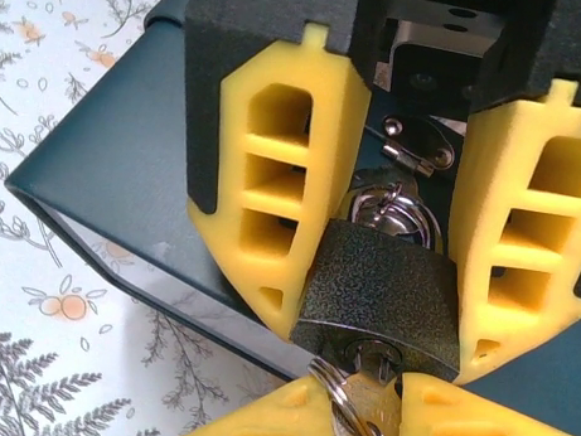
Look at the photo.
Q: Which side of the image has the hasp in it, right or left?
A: Right
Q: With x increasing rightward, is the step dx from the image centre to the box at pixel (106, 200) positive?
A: No
